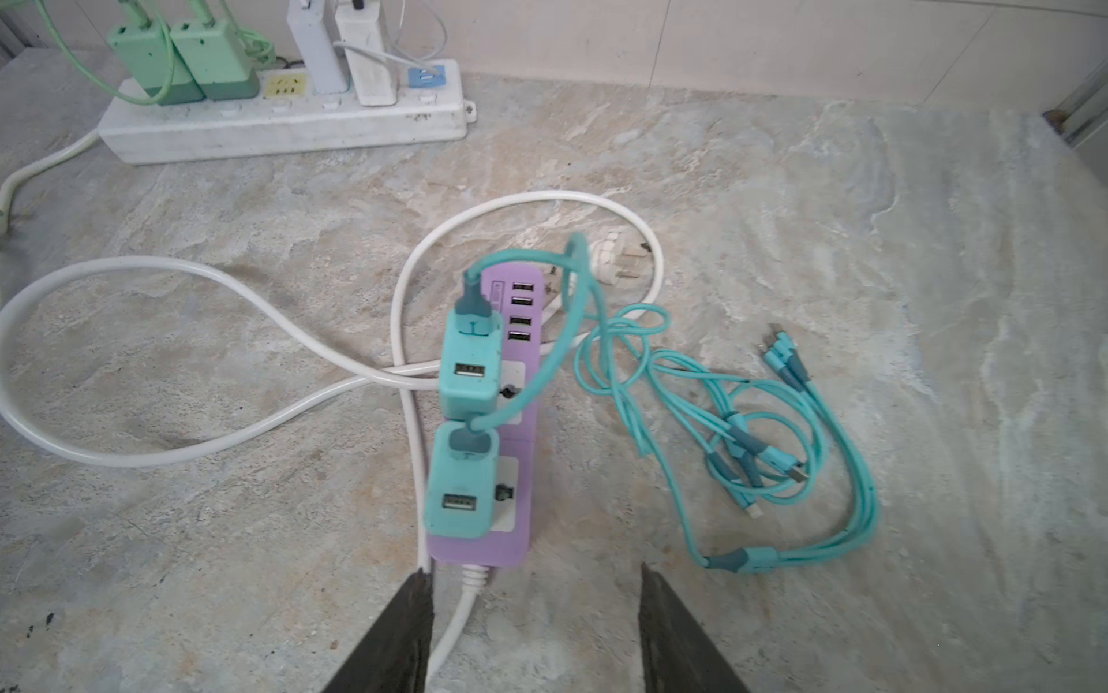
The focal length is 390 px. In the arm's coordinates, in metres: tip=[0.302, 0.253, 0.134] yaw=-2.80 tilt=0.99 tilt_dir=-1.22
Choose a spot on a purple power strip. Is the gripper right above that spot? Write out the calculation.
Purple power strip: at (509, 282)
Where the gripper would land: (533, 607)
Offset right in the image ≈ -0.013 m
Offset up in the image ≈ 0.160 m
Image right, in the arm's axes = (cos(yaw), sin(yaw)) = (cos(-2.80), sin(-2.80)) = (-0.942, -0.335)
Image up, in the arm's axes = (-sin(yaw), cos(yaw)) = (0.335, -0.942)
Move = offset right × image right + offset up × image up = -0.013 × (-0.942, -0.335) + 0.160 × (0.335, -0.942) = (0.066, -0.146) m
Target = tip + move = (0.302, 0.253) + (0.066, -0.146) = (0.368, 0.107) m
Distance to move = √(0.066² + (-0.146)²) = 0.160 m
Lined up (within 0.02 m)? 0.160 ≥ 0.02, so no
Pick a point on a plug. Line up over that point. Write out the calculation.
Plug: at (459, 506)
Where the gripper would land: (533, 607)
Offset right in the image ≈ -0.028 m
Offset up in the image ≈ 0.030 m
Image right, in the arm's axes = (cos(yaw), sin(yaw)) = (cos(-2.80), sin(-2.80)) = (-0.942, -0.335)
Image up, in the arm's axes = (-sin(yaw), cos(yaw)) = (0.335, -0.942)
Move = offset right × image right + offset up × image up = -0.028 × (-0.942, -0.335) + 0.030 × (0.335, -0.942) = (0.036, -0.019) m
Target = tip + move = (0.302, 0.253) + (0.036, -0.019) = (0.338, 0.234) m
Distance to move = √(0.036² + (-0.019)²) = 0.041 m
Lined up to begin with (within 0.02 m)? 0.041 ≥ 0.02, so no
